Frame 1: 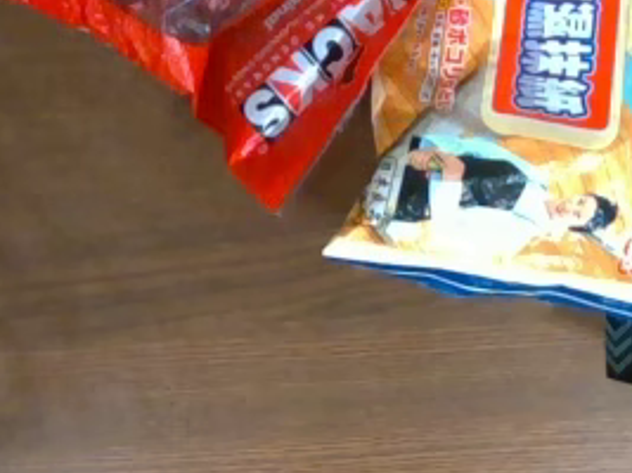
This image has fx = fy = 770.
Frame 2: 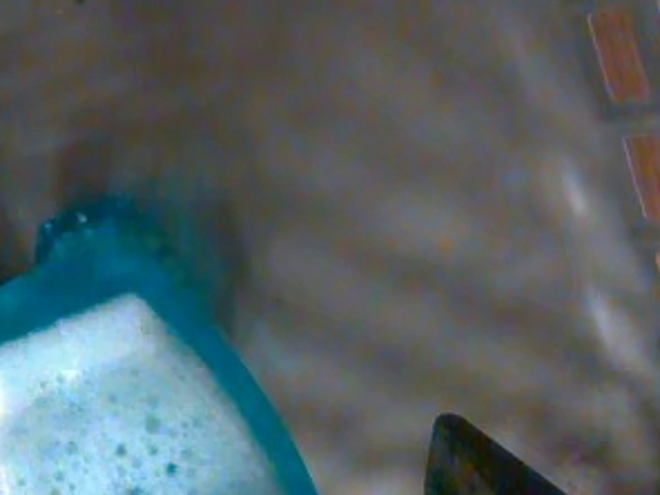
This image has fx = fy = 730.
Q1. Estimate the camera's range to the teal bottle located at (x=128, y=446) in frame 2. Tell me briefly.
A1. I'd say 7.0 cm.

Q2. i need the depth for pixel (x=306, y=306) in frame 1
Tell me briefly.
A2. Roughly 34.0 cm.

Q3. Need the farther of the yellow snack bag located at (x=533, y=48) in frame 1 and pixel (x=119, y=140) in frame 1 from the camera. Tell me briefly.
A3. Farther: pixel (x=119, y=140) in frame 1

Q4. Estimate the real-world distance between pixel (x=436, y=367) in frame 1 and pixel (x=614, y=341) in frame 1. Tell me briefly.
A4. Looks like 7.5 cm.

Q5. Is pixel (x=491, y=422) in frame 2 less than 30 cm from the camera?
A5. Yes

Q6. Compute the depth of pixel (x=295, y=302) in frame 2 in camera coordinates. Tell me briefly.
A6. 21.4 cm.

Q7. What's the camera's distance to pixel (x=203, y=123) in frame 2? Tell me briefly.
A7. About 19.9 cm from the camera.

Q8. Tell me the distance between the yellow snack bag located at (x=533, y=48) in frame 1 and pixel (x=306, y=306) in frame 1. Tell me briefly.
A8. I get 14.5 cm.

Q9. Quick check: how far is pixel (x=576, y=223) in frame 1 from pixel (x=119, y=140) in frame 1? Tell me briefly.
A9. Estimated: 19.5 cm.

